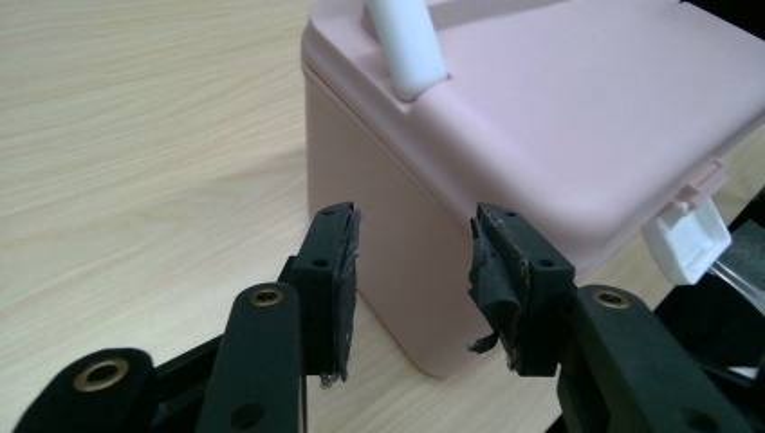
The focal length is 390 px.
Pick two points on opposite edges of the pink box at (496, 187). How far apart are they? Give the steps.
Physical size ≈ 19.3 cm
Edge pixels: (309, 187), (715, 187)
Apparent size = 715 - 309 = 406 px
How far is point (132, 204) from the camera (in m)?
0.262
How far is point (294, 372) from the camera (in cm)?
5.4
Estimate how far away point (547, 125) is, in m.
0.129
